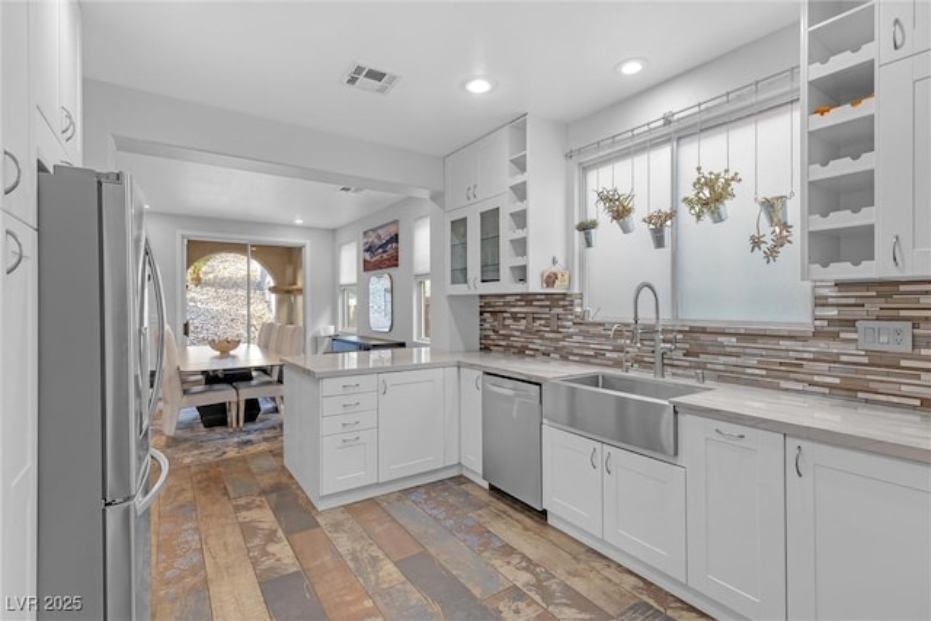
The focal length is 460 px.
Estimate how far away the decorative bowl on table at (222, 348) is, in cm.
489.8
